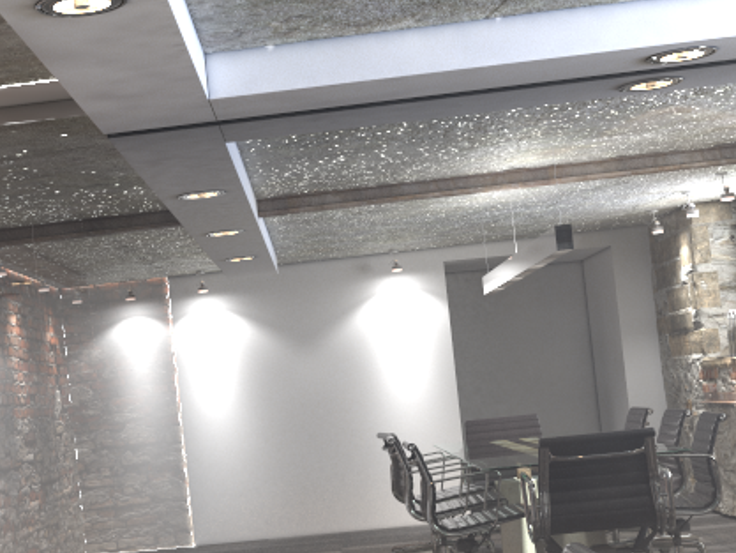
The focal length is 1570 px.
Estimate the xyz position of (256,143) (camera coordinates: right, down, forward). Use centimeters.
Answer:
(-36, -42, 505)

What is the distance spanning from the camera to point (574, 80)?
16.7 feet

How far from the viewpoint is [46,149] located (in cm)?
503

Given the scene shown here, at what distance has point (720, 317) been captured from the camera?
505 centimetres

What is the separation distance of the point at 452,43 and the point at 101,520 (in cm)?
184

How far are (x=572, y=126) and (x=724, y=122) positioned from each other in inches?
18.3

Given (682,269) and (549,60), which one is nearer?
(549,60)

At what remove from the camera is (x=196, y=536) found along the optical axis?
16.2 feet

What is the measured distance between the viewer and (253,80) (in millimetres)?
4651

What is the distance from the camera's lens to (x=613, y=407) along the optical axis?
502 centimetres

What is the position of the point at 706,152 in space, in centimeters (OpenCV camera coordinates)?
(105, -38, 509)

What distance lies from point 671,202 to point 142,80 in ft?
5.85

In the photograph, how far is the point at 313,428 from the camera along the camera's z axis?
4990mm

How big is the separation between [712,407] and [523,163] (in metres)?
0.96

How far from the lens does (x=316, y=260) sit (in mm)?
5028

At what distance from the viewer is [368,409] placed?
5.00m

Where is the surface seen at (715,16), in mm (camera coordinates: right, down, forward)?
(985, -740, 4700)

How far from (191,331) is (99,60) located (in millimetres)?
1275

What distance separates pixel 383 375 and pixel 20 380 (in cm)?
117

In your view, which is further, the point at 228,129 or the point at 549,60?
the point at 228,129
